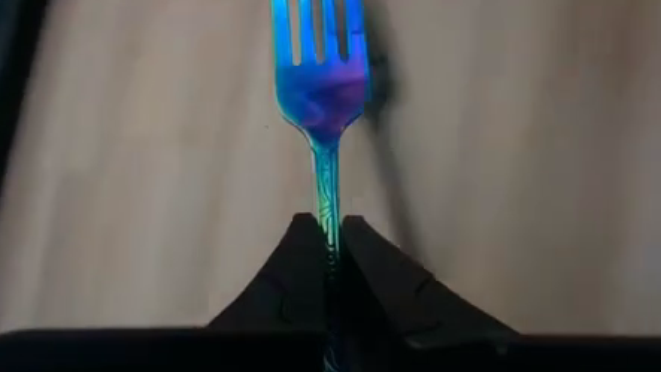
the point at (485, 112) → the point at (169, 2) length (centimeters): 15
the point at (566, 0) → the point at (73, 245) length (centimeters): 23
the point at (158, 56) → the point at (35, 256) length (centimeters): 12
